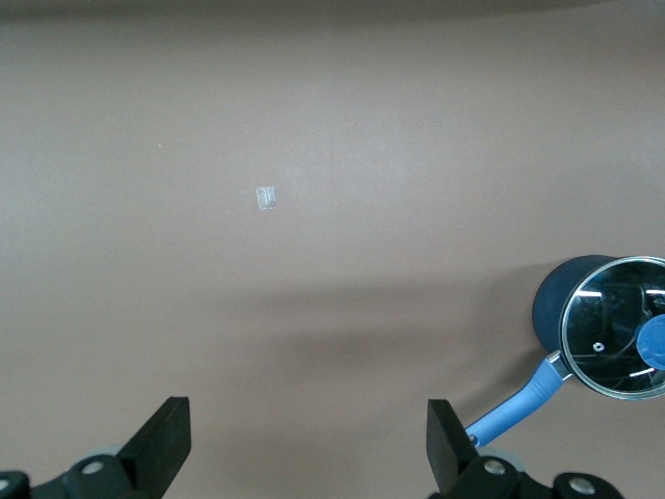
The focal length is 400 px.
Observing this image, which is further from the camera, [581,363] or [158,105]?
[158,105]

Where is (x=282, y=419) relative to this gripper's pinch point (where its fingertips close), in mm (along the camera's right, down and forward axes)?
(-66, 174, 410)

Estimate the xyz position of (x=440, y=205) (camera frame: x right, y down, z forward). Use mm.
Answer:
(141, -66, 543)

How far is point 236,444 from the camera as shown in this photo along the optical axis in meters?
0.579

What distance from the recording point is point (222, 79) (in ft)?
1.757

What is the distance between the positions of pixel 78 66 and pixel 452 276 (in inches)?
22.87

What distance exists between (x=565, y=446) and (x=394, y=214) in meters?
0.412

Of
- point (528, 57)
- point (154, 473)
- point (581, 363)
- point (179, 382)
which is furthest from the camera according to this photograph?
point (179, 382)

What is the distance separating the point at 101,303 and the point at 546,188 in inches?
24.99

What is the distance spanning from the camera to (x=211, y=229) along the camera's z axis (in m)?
0.553

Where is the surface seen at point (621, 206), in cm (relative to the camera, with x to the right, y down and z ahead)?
(38.5, -6.4, 53.7)

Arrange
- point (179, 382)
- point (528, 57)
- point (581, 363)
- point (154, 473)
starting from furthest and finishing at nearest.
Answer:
point (179, 382) → point (528, 57) → point (581, 363) → point (154, 473)

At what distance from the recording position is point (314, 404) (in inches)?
22.49

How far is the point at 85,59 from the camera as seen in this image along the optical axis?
537 millimetres

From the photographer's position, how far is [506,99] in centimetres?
52.9

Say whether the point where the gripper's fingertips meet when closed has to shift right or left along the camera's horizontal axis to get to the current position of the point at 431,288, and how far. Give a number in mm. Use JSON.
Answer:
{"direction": "right", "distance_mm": 142}

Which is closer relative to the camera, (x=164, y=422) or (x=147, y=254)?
(x=164, y=422)

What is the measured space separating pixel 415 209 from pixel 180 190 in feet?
1.053

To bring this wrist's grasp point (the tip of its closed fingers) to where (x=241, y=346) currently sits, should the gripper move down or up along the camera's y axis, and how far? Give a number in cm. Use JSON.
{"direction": "down", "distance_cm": 6.8}

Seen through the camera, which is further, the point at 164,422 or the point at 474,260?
the point at 474,260

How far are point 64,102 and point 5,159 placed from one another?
11.6 centimetres

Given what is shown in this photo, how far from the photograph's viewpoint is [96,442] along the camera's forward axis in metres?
0.584

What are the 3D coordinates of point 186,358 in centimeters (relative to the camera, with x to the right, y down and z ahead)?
(-21.2, 14.8, 57.0)

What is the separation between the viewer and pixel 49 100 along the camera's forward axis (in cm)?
54.3

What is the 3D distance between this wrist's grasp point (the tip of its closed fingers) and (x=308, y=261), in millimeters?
393

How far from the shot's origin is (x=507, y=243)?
21.46 inches

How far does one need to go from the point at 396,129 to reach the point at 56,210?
1.581ft
